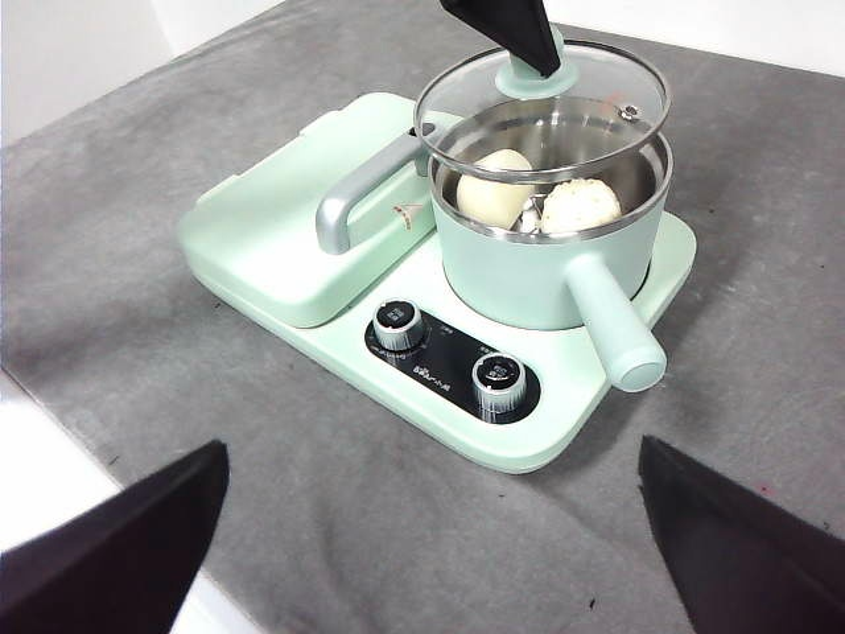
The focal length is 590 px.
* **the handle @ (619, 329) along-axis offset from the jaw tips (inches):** 7.4
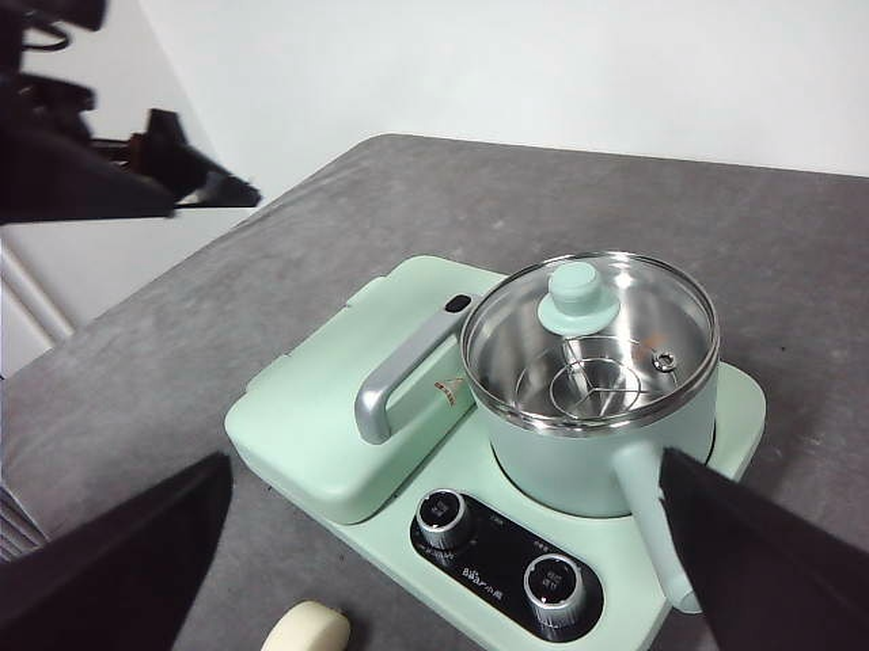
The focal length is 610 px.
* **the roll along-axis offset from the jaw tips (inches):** 7.5
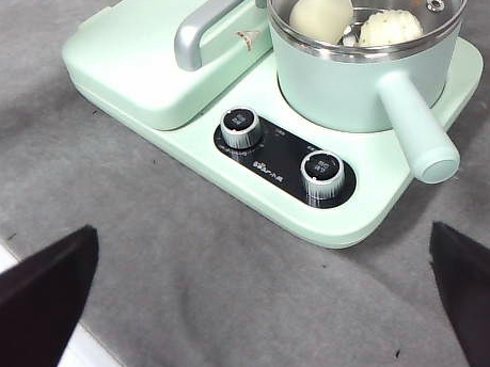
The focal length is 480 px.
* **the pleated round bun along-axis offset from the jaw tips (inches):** 11.2
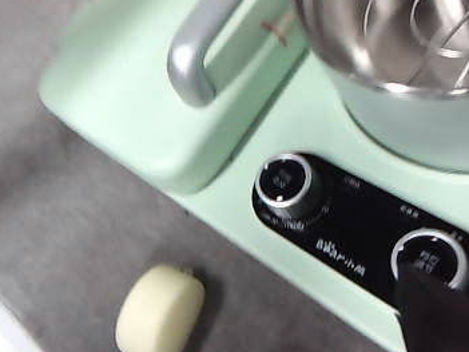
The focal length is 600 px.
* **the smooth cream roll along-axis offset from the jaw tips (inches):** 7.9
